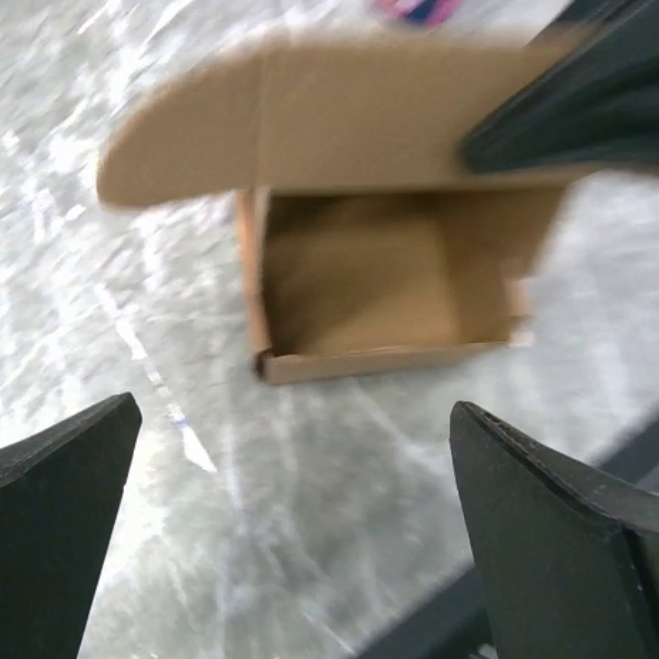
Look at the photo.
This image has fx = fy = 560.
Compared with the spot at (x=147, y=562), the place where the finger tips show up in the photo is higher.
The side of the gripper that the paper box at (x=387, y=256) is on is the right.
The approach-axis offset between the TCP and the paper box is 6 inches.
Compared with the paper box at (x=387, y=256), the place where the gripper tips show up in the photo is lower.
